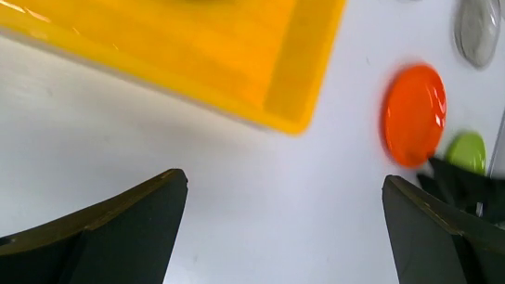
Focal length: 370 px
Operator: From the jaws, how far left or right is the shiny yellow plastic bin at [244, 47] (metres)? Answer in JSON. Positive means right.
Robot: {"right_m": -0.044}
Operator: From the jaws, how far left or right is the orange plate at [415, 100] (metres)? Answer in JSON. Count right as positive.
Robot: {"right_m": 0.176}
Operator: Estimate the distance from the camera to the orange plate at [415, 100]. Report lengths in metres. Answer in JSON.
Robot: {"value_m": 0.532}
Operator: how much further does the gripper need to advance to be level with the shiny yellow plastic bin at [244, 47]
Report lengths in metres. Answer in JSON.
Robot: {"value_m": 0.198}
